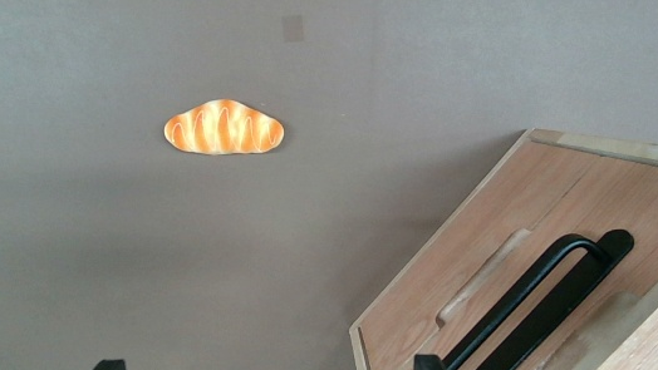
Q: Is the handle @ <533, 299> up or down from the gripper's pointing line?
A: Down.
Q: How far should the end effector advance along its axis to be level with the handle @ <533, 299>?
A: 8.0in.
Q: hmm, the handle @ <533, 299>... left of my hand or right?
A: Right.
